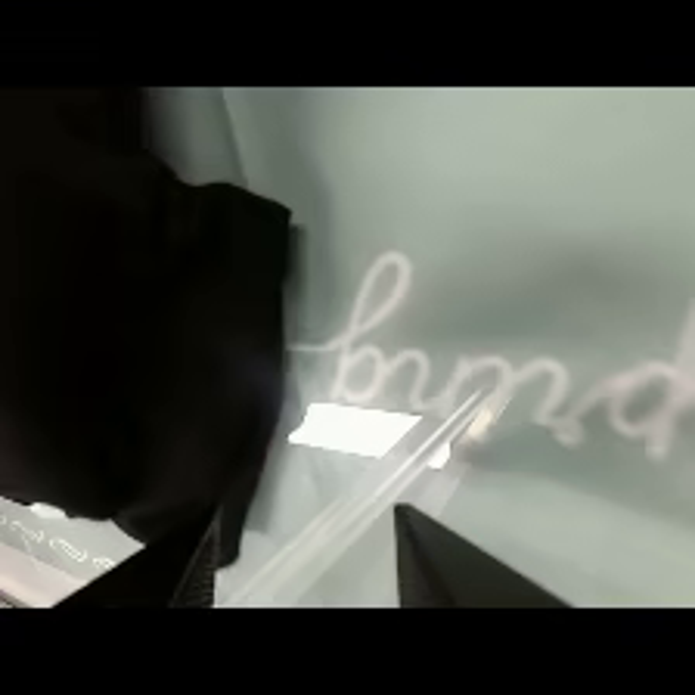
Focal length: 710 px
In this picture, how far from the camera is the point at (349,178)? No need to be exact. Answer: 154 millimeters.
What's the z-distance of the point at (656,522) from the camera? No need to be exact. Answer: About 147 millimeters from the camera.
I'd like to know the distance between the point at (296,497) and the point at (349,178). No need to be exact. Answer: I get 105 millimeters.
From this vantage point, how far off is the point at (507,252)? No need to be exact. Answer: It's roughly 139 millimeters from the lens.
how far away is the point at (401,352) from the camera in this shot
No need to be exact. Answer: The camera is 167 millimeters from the point at (401,352).
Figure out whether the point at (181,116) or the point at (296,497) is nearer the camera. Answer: It looks like the point at (181,116) is nearer.
